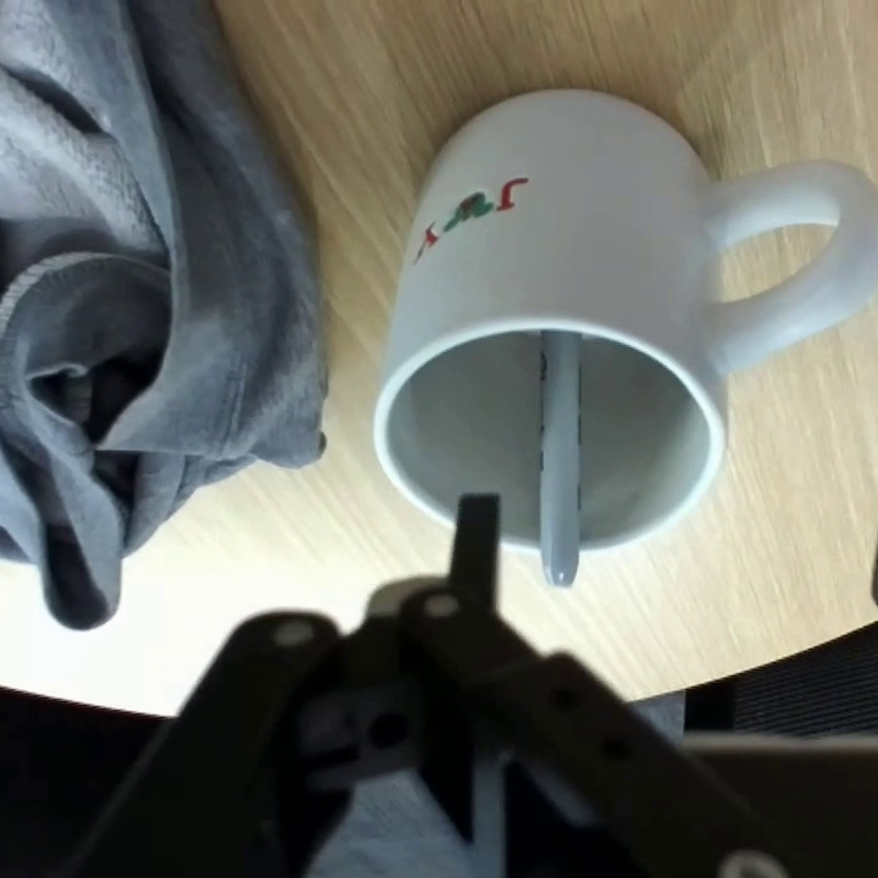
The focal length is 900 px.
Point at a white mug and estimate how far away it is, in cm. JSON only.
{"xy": [571, 232], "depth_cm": 21.7}
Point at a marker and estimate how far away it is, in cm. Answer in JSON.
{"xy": [560, 453], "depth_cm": 24.7}
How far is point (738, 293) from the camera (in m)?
0.311
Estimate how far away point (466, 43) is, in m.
0.257
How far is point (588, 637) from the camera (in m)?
0.475
